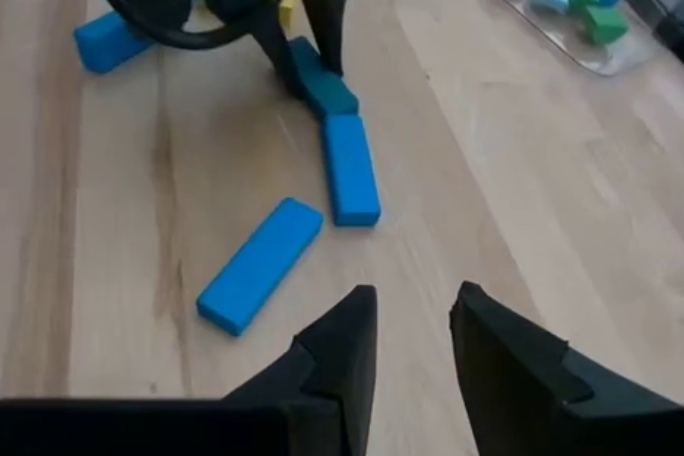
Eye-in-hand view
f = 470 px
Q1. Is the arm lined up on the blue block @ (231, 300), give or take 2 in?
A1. no

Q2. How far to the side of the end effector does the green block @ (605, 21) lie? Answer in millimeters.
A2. right by 209 mm

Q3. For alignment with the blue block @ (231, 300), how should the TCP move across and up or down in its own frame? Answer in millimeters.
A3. left by 76 mm, then down by 55 mm

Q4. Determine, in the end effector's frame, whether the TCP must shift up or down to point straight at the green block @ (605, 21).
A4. up

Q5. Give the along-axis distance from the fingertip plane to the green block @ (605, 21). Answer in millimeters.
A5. 385 mm

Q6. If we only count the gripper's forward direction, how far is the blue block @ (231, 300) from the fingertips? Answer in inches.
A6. 4 in

